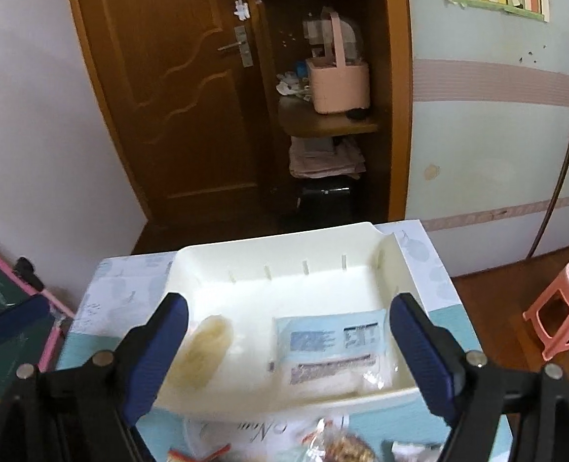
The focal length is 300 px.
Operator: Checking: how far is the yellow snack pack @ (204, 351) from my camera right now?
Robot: Around 13.7 in
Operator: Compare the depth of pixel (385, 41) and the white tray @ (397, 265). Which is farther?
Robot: Pixel (385, 41)
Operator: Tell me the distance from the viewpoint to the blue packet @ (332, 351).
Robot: Around 13.3 in
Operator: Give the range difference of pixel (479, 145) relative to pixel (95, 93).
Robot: Around -16.9 in
